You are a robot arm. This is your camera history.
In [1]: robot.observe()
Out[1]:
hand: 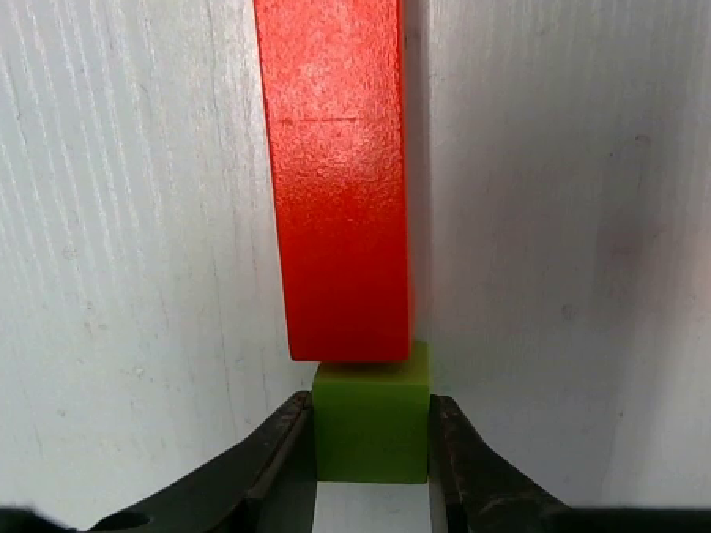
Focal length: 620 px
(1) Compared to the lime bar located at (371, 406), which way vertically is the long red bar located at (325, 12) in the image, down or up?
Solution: Up
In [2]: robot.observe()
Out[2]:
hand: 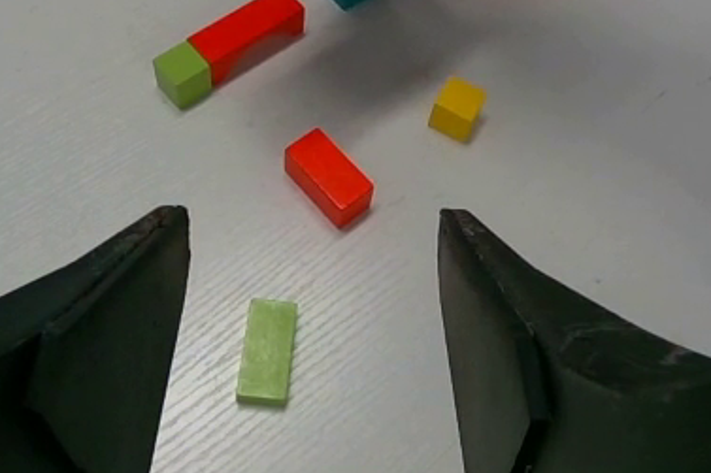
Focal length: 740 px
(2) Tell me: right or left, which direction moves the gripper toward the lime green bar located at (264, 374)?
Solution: Left
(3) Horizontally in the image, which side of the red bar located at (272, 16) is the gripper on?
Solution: Right
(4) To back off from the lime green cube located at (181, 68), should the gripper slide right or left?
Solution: Right
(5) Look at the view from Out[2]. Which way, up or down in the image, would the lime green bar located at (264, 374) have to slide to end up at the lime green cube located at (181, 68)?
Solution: Up
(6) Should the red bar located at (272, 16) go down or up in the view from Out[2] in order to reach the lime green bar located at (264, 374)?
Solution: Down
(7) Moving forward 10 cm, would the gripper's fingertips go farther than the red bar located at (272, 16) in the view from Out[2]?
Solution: No
